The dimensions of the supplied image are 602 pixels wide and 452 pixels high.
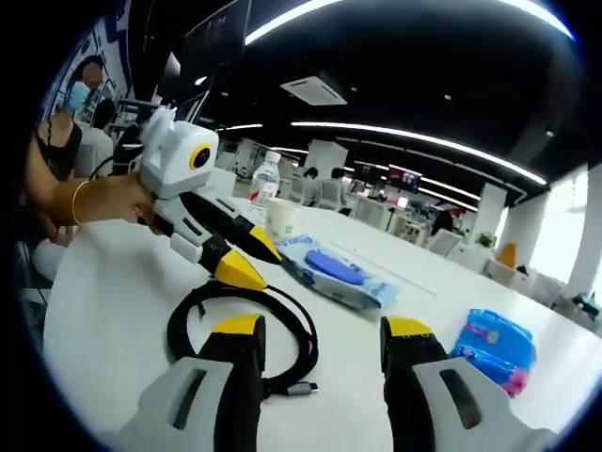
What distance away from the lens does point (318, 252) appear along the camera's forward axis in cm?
37.9

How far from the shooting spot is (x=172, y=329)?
0.113 m

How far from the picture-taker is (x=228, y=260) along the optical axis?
165 millimetres

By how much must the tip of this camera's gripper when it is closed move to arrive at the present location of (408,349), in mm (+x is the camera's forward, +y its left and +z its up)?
(-57, -30, 1)

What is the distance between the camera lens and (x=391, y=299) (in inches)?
11.94

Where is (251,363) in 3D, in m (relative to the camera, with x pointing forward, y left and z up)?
(0.065, 0.027, -0.055)

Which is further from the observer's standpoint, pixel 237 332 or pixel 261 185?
pixel 261 185

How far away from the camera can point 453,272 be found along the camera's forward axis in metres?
0.652

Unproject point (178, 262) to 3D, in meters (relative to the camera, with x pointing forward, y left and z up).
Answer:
(0.219, 0.188, -0.045)

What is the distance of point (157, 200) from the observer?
5.54 inches

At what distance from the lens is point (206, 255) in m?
0.159

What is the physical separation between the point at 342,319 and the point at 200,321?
161mm

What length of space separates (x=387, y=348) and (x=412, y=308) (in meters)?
0.259

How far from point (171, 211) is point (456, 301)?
54.1cm

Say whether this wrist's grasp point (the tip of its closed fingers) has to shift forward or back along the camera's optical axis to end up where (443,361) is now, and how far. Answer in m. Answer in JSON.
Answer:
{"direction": "back", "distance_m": 0.074}

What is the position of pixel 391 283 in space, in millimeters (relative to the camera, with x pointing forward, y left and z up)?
(383, -155, -114)

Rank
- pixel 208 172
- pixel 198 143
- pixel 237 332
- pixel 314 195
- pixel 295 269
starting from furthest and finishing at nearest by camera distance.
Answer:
pixel 314 195
pixel 295 269
pixel 208 172
pixel 198 143
pixel 237 332

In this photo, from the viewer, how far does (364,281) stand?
31.5 cm

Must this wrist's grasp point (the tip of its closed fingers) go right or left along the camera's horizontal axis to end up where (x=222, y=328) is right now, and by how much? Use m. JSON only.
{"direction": "left", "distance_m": 0.059}

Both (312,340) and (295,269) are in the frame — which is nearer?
(312,340)

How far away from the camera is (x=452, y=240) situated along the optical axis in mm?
1619

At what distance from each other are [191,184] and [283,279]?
7.14 inches

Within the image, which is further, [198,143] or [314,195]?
[314,195]

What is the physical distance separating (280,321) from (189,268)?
13.9 cm

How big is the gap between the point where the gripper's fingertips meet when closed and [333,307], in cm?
12.9

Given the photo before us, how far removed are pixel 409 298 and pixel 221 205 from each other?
0.344 meters

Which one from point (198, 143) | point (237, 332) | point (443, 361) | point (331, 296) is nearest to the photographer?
point (443, 361)
